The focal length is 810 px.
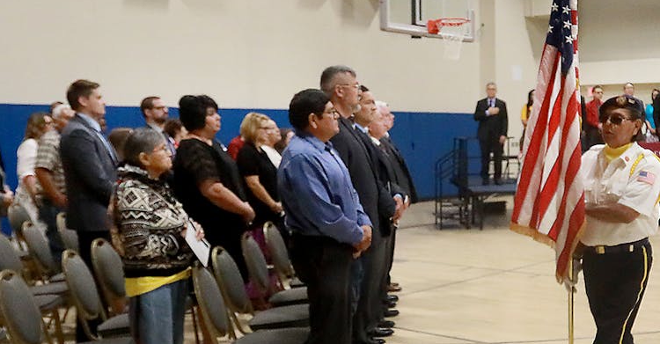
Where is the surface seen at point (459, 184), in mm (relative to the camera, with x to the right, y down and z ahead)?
(1988, 188, 12244)

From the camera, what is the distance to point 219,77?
12206 mm

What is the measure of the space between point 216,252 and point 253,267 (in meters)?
0.51

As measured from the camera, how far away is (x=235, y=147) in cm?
781

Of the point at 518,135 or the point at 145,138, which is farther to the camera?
the point at 518,135

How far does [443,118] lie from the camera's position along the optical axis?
1611cm

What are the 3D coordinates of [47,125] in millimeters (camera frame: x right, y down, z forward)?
(-2597, -431, 7656)

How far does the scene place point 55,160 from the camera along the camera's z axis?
606 centimetres

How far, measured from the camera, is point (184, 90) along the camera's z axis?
38.5 ft

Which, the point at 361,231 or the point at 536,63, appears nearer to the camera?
the point at 361,231

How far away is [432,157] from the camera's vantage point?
623 inches

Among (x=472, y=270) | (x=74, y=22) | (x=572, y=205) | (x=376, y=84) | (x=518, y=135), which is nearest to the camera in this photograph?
(x=572, y=205)

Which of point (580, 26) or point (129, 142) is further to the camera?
point (580, 26)

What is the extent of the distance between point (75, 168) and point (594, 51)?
49.3ft

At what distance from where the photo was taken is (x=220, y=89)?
12230 millimetres

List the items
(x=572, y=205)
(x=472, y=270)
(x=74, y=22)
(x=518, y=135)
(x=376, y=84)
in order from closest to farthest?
(x=572, y=205), (x=472, y=270), (x=74, y=22), (x=376, y=84), (x=518, y=135)

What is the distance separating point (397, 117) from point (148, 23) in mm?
5547

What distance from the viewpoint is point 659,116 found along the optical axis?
43.8 feet

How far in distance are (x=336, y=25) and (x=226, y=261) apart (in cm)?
986

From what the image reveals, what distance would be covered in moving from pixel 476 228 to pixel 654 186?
867cm

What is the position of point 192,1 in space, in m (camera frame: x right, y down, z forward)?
(-1.97, -2.46, 11.80)

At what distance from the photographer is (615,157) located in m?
3.56

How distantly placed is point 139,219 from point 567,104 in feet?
6.68
